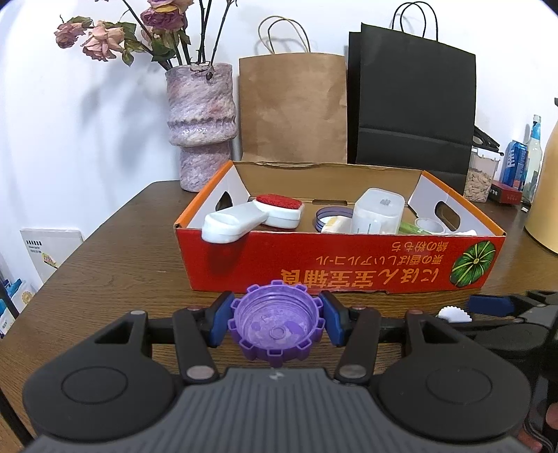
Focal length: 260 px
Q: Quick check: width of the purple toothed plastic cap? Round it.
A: 4 cm
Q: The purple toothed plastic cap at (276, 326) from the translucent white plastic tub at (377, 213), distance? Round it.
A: 13 cm
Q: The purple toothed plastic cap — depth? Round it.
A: 13 cm
